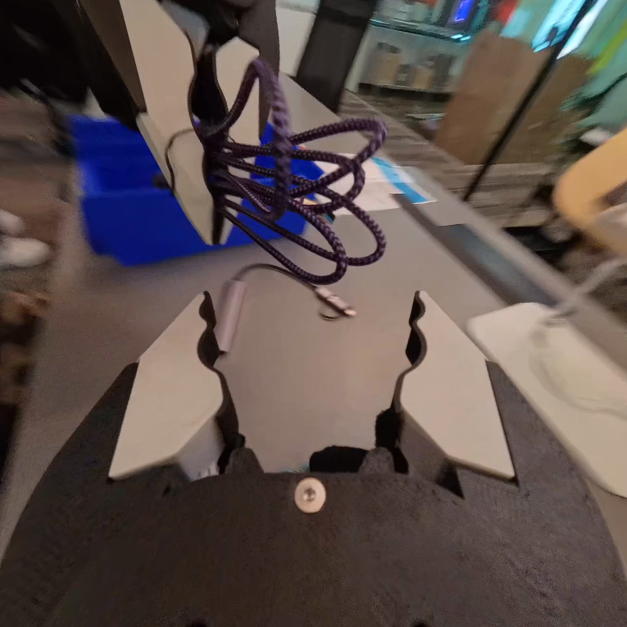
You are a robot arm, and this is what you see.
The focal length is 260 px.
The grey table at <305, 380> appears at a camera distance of 28 cm.
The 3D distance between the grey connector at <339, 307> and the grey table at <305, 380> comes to 11 cm.
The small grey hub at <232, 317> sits 31 cm from the camera.
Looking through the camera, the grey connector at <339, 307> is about 34 cm away.
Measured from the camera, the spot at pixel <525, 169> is 316 cm away.
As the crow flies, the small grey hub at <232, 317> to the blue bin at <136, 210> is 15 cm.
